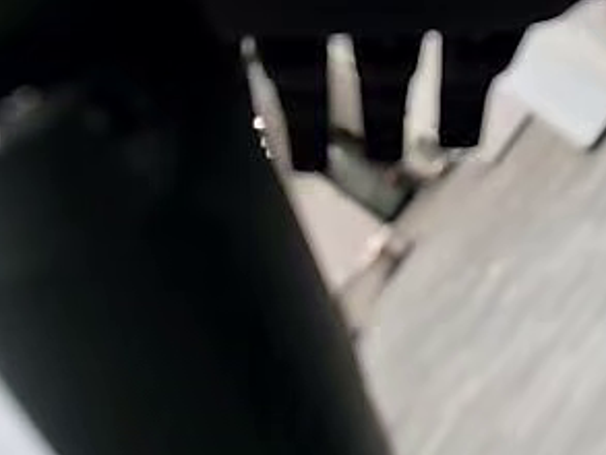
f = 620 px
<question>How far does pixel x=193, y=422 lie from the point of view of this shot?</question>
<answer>about 7 cm</answer>
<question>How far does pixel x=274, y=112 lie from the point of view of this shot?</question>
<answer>about 15 cm</answer>
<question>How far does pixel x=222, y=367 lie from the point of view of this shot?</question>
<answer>about 7 cm</answer>
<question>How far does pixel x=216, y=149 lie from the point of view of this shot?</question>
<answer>about 7 cm</answer>
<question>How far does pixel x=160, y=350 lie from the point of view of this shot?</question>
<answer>about 7 cm</answer>
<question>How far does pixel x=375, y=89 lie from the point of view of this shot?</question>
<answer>about 15 cm</answer>
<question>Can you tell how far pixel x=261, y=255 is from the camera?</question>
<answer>about 7 cm</answer>
